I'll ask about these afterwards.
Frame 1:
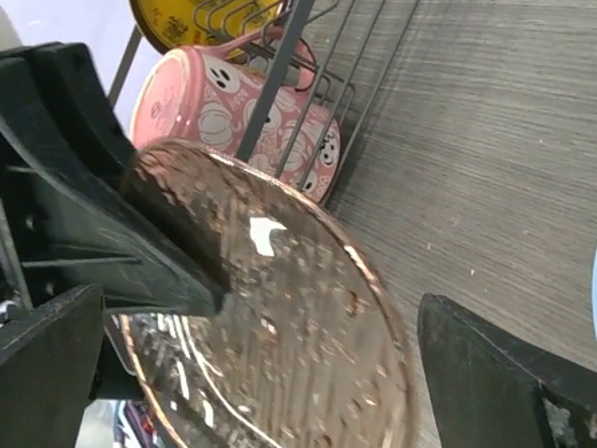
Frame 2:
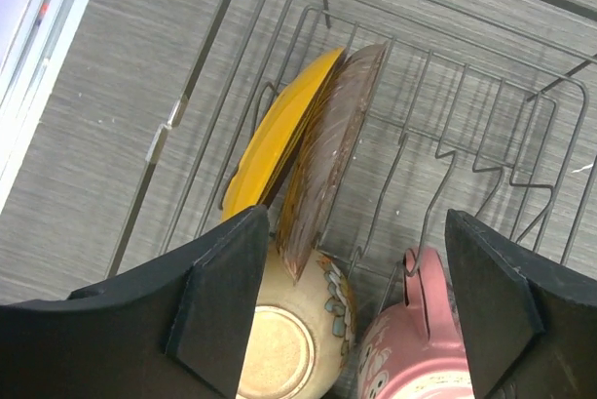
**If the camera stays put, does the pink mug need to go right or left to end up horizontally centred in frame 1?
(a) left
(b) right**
(b)

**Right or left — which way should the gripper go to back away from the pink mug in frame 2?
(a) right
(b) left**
(b)

